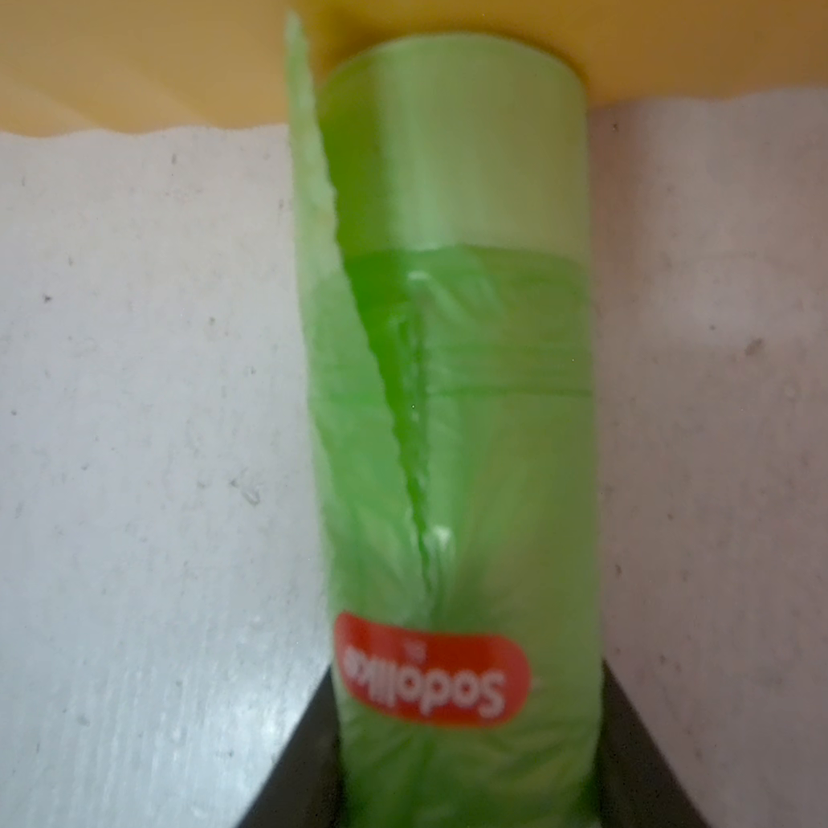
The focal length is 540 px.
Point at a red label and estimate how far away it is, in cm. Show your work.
Location: (426, 677)
Opposite edges: (335, 660), (529, 690)
Size in pixels = √((529 − 335)² + (690 − 660)²) = 196 px
Actual size ≈ 2.5 cm
Distance from the camera = focal length × actual size ÷ size in pixels = 540 × 2.5 ÷ 196 = 6.9 cm
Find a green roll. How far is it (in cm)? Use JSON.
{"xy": [437, 139], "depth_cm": 7.0}
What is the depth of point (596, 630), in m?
0.077
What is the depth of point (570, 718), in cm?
7.0
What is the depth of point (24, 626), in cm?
12.2
